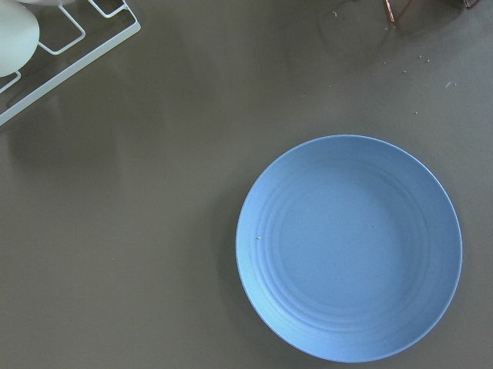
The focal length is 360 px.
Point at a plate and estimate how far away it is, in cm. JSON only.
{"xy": [350, 245], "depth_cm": 38.2}
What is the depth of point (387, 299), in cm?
37.2
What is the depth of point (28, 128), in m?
0.405
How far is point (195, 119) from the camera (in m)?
0.402
